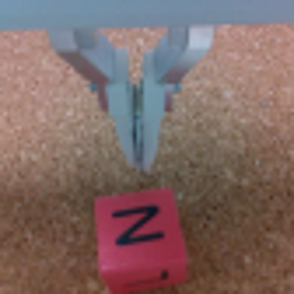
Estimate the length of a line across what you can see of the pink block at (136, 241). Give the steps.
True span ≈ 3.3 cm
Opposite edges: (100, 246), (179, 236)
Span in pixels = √((179 − 100)² + (246 − 236)²) = 80 px
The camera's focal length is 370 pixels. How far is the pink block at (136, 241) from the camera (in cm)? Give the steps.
Depth = focal length × true span / span in pixels = 370 × 3.3 / 80 = 15.3 cm
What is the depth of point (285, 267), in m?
0.176
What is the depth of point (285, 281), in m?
0.173
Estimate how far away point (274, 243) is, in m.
0.183
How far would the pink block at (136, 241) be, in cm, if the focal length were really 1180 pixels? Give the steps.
Depth = focal length × true span / span in pixels = 1180 × 3.3 / 80 = 48.7 cm
